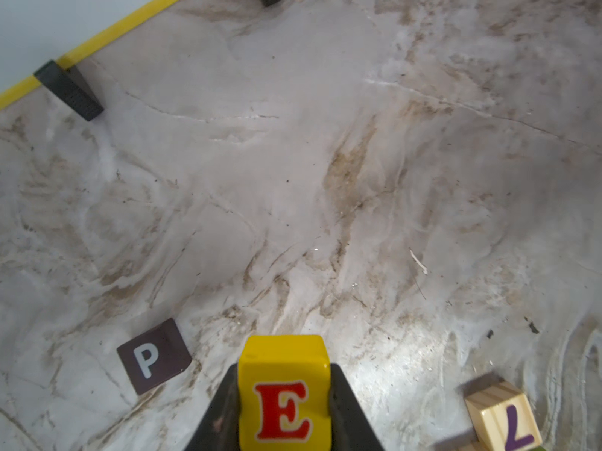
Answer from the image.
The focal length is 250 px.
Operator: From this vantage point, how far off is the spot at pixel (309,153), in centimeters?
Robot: 16.9 centimeters.
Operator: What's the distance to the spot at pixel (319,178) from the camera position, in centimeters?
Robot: 16.8 centimeters.
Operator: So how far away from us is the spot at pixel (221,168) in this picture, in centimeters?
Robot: 16.4 centimeters.
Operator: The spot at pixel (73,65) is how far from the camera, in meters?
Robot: 0.157 meters.
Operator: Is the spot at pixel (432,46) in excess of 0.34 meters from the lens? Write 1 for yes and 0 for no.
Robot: 0
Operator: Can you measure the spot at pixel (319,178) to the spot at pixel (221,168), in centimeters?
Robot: 6.5 centimeters.
